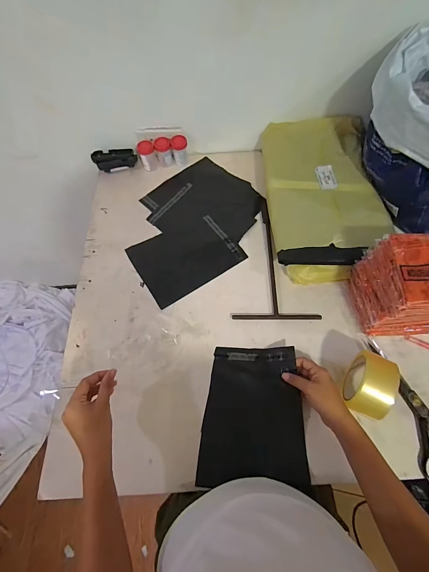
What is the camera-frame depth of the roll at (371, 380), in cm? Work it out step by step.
Edges: (382, 357), (358, 413)
True span across the view ≈ 10.5 cm
Apparent span = √((382 − 358)² + (413 − 357)²) = 61 px
Focal length ≈ 280 px
Depth = focal length × true span / apparent span = 280 × 10.5 / 61 = 48.2 cm
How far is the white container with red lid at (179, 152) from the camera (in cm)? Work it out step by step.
Edges: (179, 134), (179, 165)
True span across the view ≈ 8.5 cm
Apparent span = 165 − 134 = 31 px
Depth = focal length × true span / apparent span = 280 × 8.5 / 31 = 76.8 cm
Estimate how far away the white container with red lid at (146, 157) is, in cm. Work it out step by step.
Edges: (143, 140), (150, 171)
True span across the view ≈ 8.5 cm
Apparent span = √((150 − 143)² + (171 − 140)²) = 32 px
Depth = focal length × true span / apparent span = 280 × 8.5 / 32 = 74.4 cm
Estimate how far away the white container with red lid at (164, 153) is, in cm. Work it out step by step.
Edges: (160, 137), (166, 166)
True span across the view ≈ 8.3 cm
Apparent span = √((166 − 160)² + (166 − 137)²) = 30 px
Depth = focal length × true span / apparent span = 280 × 8.3 / 30 = 77.5 cm
